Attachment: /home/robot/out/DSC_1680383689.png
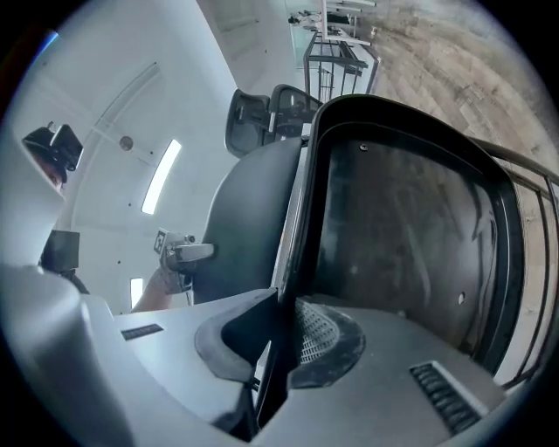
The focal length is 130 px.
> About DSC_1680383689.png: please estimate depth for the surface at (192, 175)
110 inches
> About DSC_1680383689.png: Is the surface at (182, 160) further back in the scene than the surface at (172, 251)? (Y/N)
Y
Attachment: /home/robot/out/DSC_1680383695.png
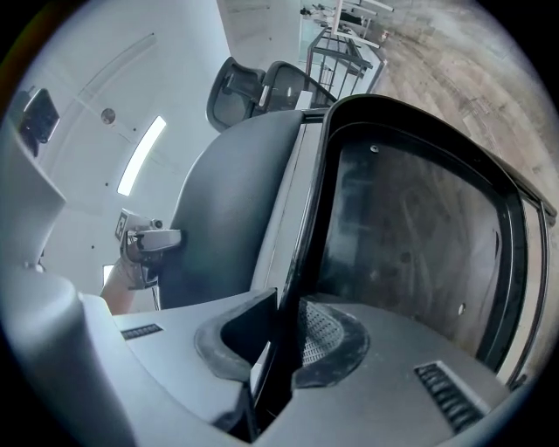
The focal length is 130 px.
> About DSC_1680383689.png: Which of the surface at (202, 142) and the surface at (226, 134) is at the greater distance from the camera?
the surface at (202, 142)
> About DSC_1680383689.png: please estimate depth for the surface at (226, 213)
10 inches
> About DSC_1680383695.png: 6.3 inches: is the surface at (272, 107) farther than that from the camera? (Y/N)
Y
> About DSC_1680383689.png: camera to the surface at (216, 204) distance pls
10 inches
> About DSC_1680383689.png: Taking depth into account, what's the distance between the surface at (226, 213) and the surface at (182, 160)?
132 inches
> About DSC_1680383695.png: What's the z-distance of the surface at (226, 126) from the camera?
15 inches
